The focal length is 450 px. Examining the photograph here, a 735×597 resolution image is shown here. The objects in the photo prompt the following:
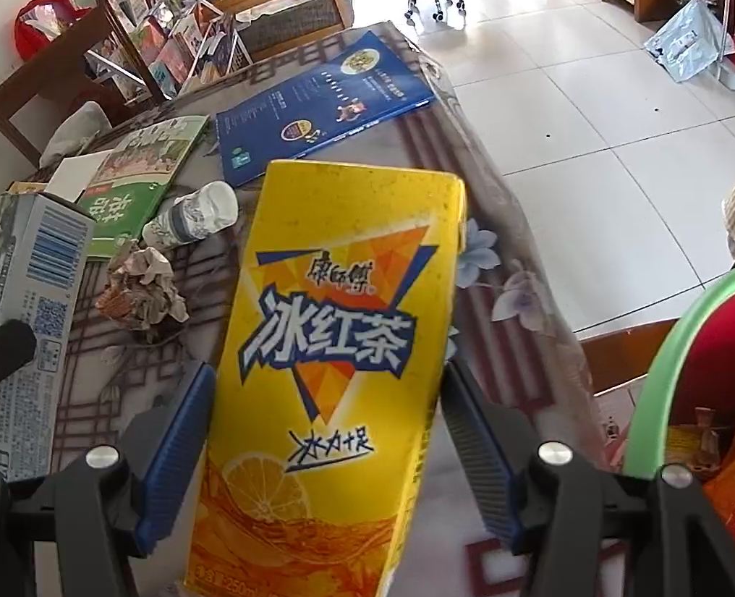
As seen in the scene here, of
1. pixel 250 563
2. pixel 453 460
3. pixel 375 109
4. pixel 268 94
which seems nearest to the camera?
pixel 250 563

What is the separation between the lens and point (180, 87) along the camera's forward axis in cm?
121.3

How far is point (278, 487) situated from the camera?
0.105 metres

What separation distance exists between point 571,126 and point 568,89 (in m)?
0.260

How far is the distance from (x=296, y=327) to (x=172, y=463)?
4.5 centimetres

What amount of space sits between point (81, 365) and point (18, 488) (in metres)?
0.393

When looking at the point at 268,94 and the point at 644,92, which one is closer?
the point at 268,94

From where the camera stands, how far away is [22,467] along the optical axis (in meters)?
0.140

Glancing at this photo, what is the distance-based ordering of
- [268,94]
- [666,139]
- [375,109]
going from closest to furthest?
1. [375,109]
2. [268,94]
3. [666,139]

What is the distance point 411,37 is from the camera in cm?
205.9

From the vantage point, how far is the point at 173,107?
0.646 metres

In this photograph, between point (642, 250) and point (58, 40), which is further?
point (642, 250)

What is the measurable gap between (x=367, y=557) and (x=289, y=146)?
0.448 metres

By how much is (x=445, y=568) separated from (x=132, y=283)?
0.340 m

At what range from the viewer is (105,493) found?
6.6 centimetres

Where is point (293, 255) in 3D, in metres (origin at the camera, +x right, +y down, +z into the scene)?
(-0.019, -0.011, 0.113)

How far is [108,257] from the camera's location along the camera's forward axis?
18.03 inches

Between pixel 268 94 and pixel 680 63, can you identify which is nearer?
pixel 268 94

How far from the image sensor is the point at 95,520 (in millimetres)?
57

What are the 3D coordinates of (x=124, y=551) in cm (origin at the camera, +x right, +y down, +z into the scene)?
(-4.2, 4.7, 6.2)

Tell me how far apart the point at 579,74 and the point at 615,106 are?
0.861 ft

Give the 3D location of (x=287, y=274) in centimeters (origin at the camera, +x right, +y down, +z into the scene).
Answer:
(-2.0, -0.6, 11.3)

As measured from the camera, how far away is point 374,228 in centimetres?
11.1
